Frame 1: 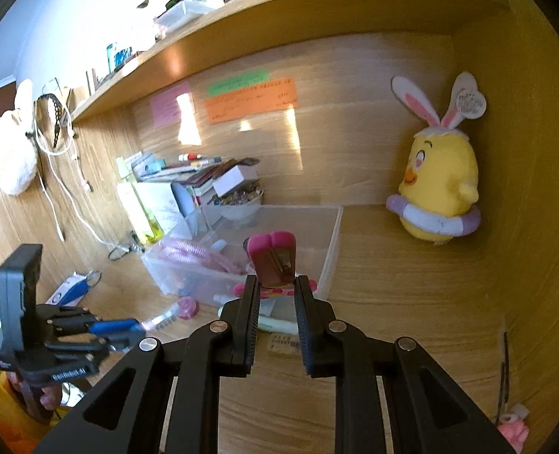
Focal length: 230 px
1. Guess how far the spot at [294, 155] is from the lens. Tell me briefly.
45.2 cm or so.
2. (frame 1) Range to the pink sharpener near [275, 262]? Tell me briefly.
Roughly 12.1 cm.
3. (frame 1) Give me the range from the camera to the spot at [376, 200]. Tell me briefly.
Around 44.4 cm.
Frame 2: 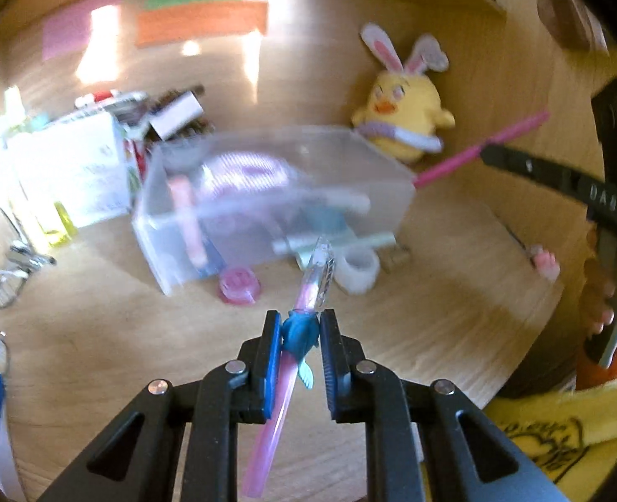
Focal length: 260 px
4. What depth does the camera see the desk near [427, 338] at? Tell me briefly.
Looks like 19.3 cm.
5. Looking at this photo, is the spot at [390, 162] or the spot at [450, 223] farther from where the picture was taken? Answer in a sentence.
The farther one is the spot at [450, 223].
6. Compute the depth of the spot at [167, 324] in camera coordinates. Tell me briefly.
Around 17.8 cm.
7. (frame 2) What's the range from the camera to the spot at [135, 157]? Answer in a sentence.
I'd say 26.4 cm.
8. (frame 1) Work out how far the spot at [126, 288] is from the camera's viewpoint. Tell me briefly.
About 35.3 cm from the camera.
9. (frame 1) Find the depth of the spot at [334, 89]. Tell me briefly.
About 35.5 cm from the camera.
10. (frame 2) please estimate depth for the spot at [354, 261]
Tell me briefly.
Looks like 22.3 cm.
